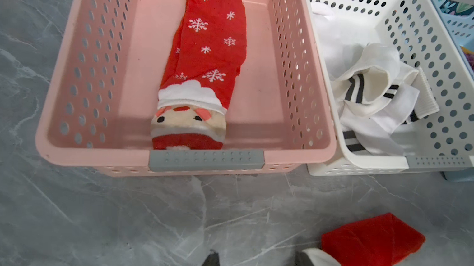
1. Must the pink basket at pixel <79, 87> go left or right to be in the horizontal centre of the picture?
right
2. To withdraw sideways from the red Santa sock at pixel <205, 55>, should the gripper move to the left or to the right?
right
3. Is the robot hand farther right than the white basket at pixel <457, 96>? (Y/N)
N
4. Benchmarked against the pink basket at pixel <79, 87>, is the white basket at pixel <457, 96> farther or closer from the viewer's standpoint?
farther
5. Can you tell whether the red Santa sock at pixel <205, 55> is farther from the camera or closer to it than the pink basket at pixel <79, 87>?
farther
